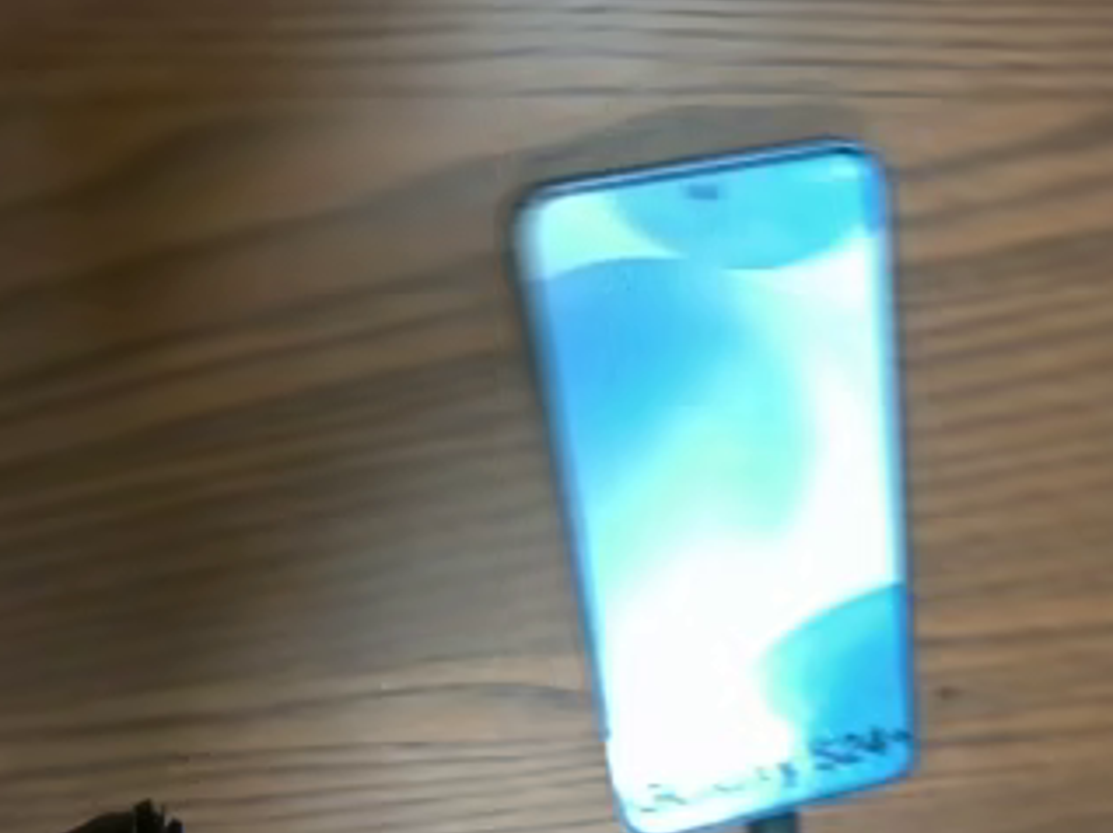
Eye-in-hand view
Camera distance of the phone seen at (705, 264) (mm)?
The phone seen at (705, 264) sits about 228 mm away.
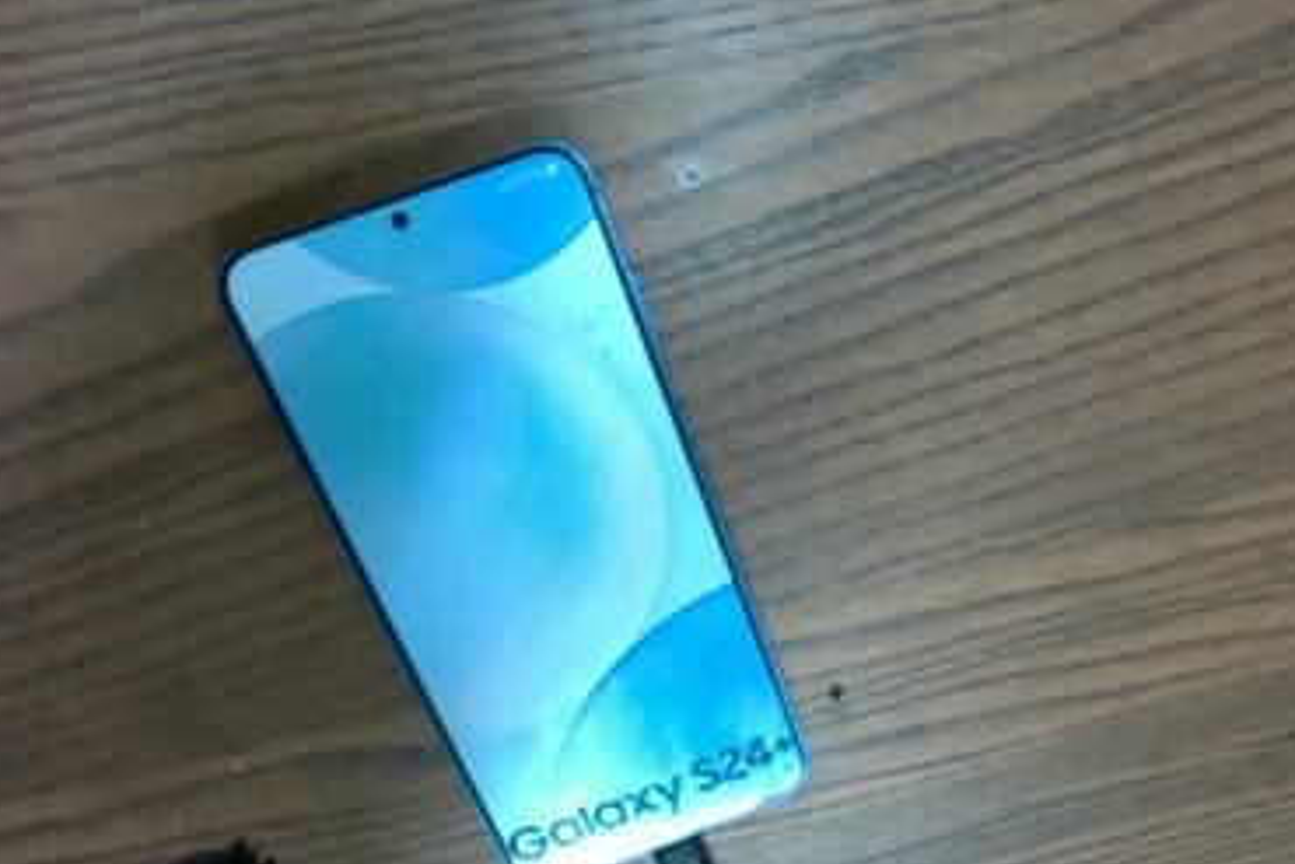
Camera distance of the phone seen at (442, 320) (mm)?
The phone seen at (442, 320) sits about 225 mm away.
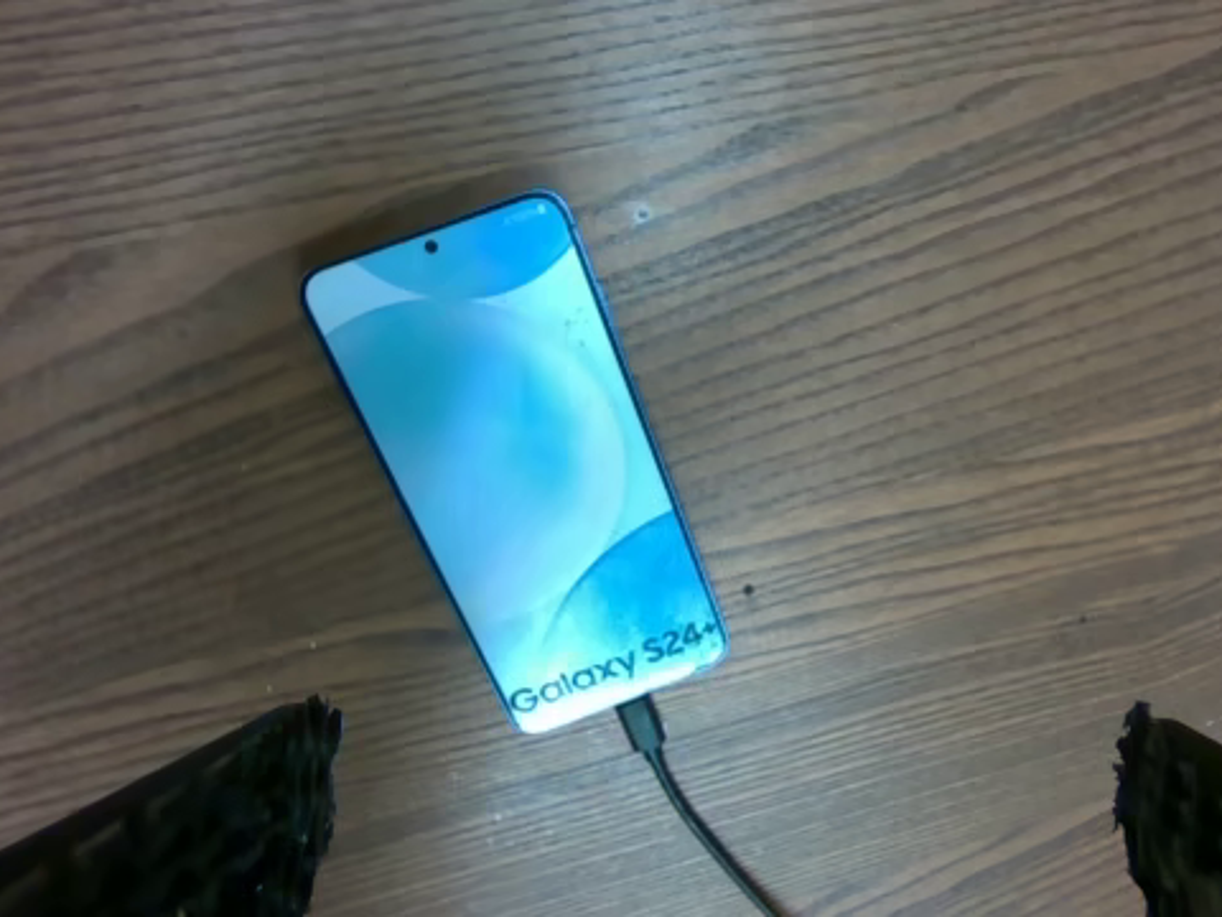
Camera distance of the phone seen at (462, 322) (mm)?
The phone seen at (462, 322) sits about 226 mm away.
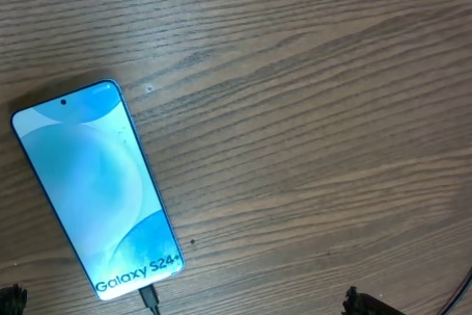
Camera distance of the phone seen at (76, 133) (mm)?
The phone seen at (76, 133) sits about 226 mm away.
